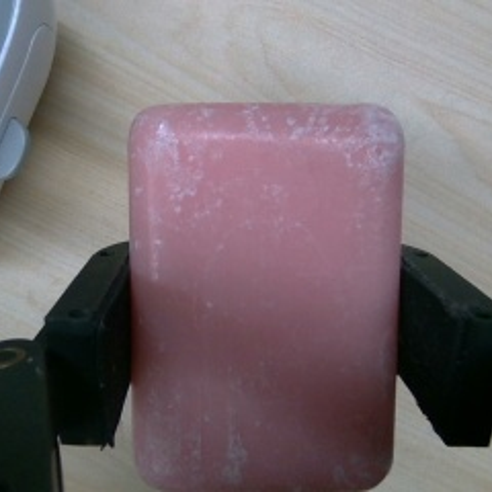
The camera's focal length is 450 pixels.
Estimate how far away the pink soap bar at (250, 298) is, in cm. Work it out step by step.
Physical size ≈ 4.9 cm
Edges: (134, 298), (396, 298)
Size in the image = 396 − 134 = 262 px
Depth = focal length × physical size ÷ size in the image = 450 × 4.9 ÷ 262 = 8.4 cm
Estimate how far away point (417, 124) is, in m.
0.174
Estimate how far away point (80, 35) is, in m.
0.177
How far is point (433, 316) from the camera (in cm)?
7.7
